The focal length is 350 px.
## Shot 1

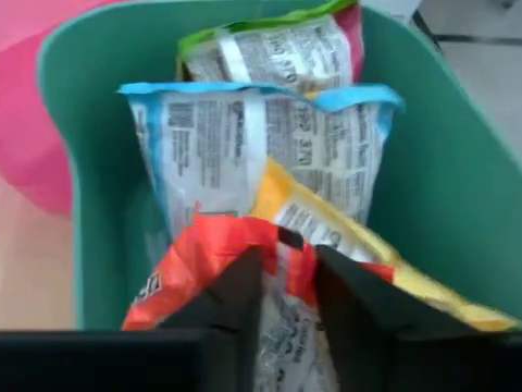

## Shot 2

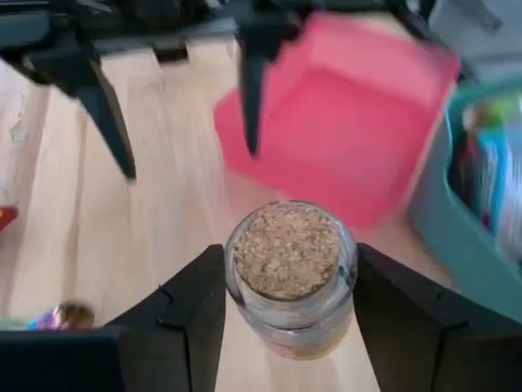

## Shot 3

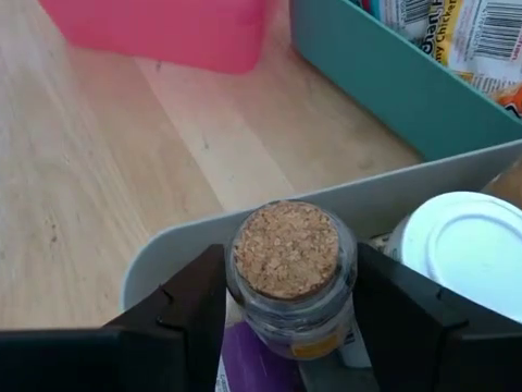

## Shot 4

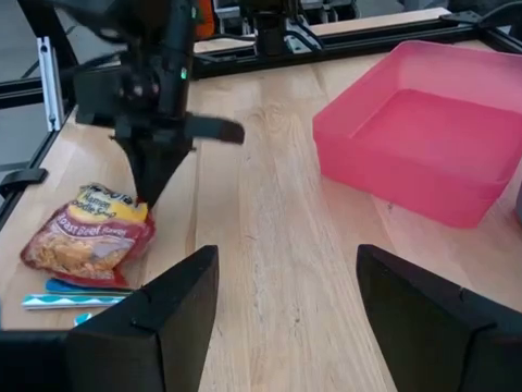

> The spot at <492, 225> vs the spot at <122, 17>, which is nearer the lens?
the spot at <122, 17>
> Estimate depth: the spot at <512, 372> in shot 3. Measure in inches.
approx. 1.8 inches
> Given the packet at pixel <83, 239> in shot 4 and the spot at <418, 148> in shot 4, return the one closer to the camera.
the packet at pixel <83, 239> in shot 4
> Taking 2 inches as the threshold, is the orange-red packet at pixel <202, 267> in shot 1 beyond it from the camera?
yes
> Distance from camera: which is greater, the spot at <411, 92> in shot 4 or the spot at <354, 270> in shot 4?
the spot at <411, 92> in shot 4
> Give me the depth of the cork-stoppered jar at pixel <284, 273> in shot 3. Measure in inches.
approx. 3.5 inches
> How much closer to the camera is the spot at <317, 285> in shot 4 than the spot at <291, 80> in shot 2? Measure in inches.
5.9 inches
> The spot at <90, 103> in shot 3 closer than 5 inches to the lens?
no
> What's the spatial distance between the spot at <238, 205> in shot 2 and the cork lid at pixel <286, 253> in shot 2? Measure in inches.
approx. 9.9 inches
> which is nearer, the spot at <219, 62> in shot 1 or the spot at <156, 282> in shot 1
the spot at <156, 282> in shot 1
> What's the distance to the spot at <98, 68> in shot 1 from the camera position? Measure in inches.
approx. 6.6 inches
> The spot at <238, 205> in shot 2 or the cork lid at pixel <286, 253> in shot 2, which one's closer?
the cork lid at pixel <286, 253> in shot 2
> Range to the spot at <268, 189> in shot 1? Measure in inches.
approx. 5.8 inches
